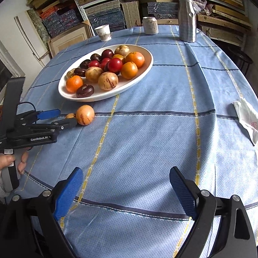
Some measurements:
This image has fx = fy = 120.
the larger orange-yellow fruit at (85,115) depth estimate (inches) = 8.5
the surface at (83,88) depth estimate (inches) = 9.8
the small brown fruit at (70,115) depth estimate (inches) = 8.9
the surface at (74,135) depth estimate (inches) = 8.9
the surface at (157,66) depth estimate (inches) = 11.3
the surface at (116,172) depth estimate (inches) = 6.8
